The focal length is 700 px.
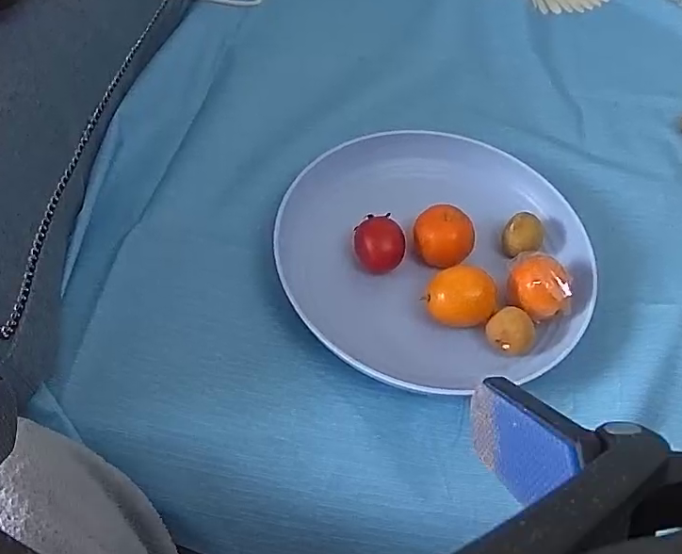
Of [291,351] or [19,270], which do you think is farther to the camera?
[291,351]

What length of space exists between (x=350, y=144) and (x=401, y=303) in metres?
0.115

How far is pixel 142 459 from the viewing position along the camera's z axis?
1.139ft

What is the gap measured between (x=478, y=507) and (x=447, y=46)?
0.381 meters

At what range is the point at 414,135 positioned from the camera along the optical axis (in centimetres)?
46.4

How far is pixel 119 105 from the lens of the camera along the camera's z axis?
476 millimetres

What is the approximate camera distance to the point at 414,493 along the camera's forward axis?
1.136 feet

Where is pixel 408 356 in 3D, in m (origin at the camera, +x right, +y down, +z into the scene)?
(0.037, 0.044, 0.385)

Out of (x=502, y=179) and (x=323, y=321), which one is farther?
(x=502, y=179)

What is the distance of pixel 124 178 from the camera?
0.455 m

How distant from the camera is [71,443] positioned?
1.046 feet

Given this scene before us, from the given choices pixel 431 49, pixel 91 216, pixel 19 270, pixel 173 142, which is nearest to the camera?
pixel 19 270

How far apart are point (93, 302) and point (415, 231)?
19.6 cm

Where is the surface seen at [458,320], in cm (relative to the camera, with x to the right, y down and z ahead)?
(6.5, 2.5, 38.6)

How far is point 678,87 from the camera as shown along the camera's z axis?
562 millimetres

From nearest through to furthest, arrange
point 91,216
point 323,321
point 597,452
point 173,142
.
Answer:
point 597,452 < point 323,321 < point 91,216 < point 173,142

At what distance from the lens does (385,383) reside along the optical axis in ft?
1.239

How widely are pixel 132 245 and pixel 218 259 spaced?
0.180ft

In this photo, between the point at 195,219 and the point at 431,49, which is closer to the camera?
the point at 195,219

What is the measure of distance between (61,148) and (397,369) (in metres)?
0.235

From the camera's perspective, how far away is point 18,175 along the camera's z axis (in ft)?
1.132

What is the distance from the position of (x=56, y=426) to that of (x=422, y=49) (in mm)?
406

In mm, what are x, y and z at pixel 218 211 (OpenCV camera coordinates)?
(-78, -42, 443)
